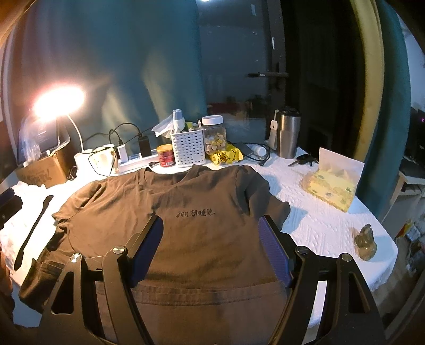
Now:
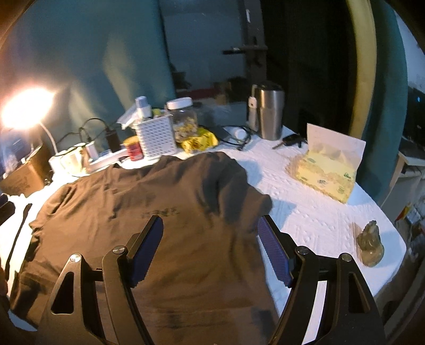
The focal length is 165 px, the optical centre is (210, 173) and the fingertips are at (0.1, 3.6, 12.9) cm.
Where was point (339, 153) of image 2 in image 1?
[343, 172]
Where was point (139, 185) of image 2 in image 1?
[176, 188]
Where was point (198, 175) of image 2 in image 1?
[232, 183]
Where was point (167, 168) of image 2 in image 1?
[201, 176]
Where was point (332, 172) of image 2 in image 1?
[337, 187]
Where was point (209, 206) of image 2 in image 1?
[242, 209]
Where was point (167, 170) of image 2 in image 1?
[202, 178]
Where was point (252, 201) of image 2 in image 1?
[274, 206]
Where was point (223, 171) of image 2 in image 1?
[251, 182]
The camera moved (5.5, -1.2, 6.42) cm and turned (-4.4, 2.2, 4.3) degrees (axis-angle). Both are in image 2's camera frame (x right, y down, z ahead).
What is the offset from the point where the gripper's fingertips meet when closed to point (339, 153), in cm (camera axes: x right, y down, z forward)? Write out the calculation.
In image 1: (343, 172)
Lens distortion: too large to triangulate
Depth ≈ 22.6 cm
Right of the camera ≈ 22.9 cm
Down from the camera ≈ -3.6 cm
From the fingertips = (right, down, depth) − fingertips = (22.9, -3.6, 22.6) − (0.1, 3.6, 12.9) = (22.8, -7.2, 9.7) cm
Between the fingers? no
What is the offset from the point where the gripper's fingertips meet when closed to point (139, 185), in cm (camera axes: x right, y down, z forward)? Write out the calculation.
In image 1: (176, 188)
Lens distortion: too large to triangulate
Depth ≈ 32.6 cm
Right of the camera ≈ -15.2 cm
Down from the camera ≈ 2.4 cm
From the fingertips = (right, down, depth) − fingertips = (-15.2, 2.4, 32.6) − (0.1, 3.6, 12.9) = (-15.3, -1.2, 19.7) cm
Between the fingers? no
